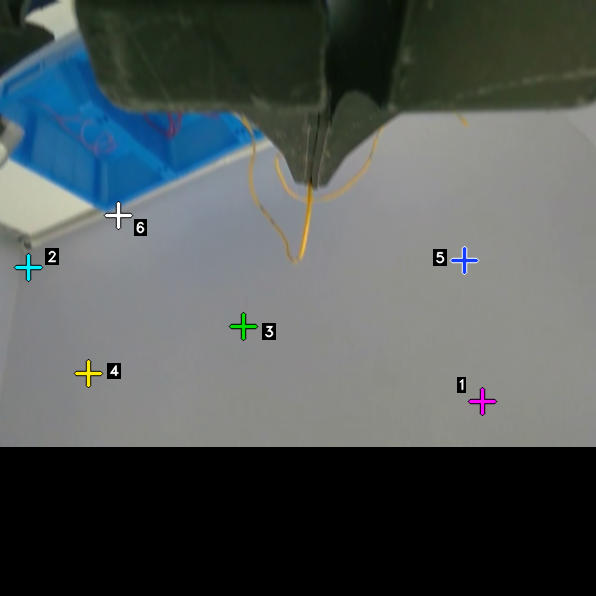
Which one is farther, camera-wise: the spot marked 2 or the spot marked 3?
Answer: The spot marked 2 is the more distant one.
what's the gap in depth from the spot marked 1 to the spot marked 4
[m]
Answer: 0.19 m more distance.
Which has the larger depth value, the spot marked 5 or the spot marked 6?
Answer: The spot marked 6 is deeper.
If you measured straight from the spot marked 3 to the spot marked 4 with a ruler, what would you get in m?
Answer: Close to 0.32 m.
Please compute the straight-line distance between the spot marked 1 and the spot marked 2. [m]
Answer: I get 0.97 m.
